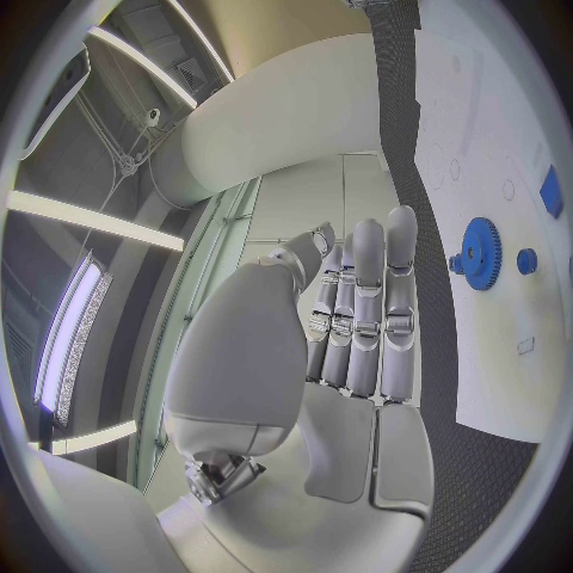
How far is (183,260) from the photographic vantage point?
1.40m

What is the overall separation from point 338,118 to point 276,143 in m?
0.47

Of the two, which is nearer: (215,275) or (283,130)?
(283,130)

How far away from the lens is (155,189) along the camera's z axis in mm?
1260

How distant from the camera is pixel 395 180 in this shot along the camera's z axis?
0.33m

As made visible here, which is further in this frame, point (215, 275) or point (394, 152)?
point (215, 275)

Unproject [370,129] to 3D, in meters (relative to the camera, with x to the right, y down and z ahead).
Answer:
(0.539, -0.838, 0.801)

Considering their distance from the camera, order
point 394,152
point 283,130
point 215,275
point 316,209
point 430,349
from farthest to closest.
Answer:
point 215,275 → point 316,209 → point 283,130 → point 394,152 → point 430,349

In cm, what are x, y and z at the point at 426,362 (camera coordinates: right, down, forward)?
(25.5, 11.0, 22.5)

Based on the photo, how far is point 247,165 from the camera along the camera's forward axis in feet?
3.97

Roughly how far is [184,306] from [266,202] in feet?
3.74

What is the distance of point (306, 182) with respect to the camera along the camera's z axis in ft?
4.54

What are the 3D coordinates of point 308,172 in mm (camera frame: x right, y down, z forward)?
(189, -894, 1420)

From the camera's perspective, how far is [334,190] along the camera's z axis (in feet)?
4.04

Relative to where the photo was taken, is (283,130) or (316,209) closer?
(283,130)

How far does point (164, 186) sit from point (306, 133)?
4.895 ft

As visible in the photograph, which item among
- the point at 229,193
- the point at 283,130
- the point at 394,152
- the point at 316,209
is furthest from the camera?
the point at 229,193

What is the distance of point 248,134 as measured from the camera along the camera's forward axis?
979 millimetres

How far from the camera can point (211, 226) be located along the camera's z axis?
190.2 centimetres

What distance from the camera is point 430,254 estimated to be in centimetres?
21.2

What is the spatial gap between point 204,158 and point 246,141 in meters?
0.43

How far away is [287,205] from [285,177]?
365 mm

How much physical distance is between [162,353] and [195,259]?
2.863 ft
